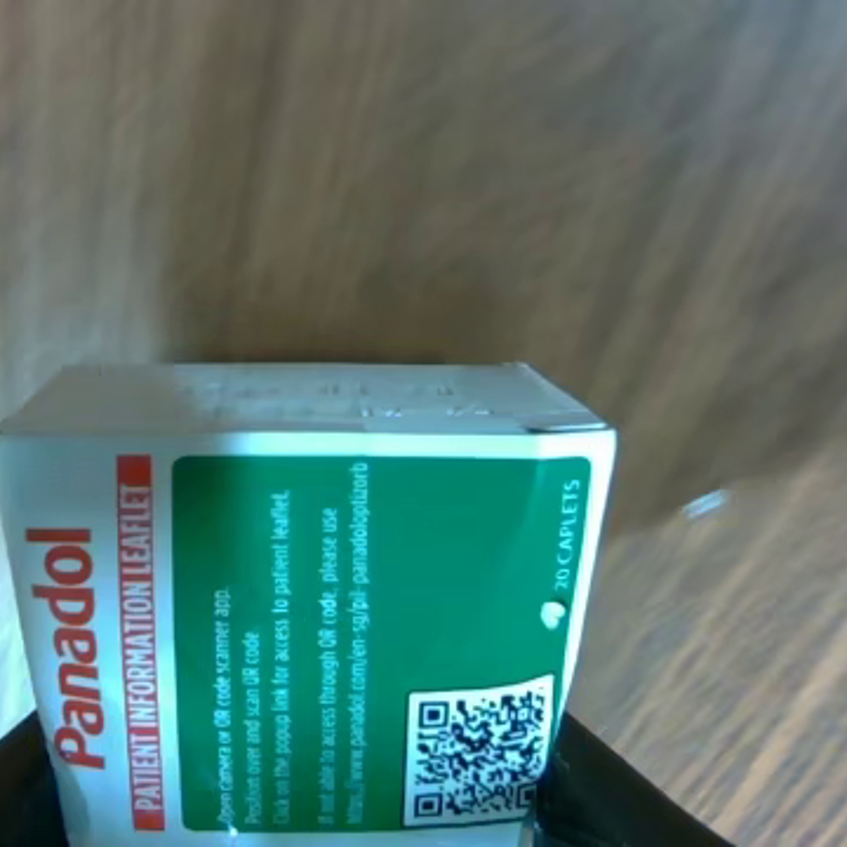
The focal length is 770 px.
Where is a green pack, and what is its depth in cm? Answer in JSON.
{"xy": [302, 530], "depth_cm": 6.0}
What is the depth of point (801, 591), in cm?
10.3
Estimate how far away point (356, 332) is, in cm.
9.2
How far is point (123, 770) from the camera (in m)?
0.067
